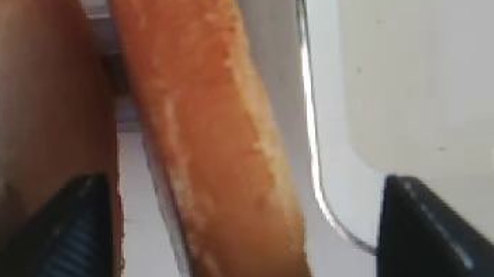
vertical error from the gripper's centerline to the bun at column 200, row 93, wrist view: 2.8 centimetres up
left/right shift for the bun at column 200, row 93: 0.7 centimetres left
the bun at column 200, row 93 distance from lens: 9.9 centimetres
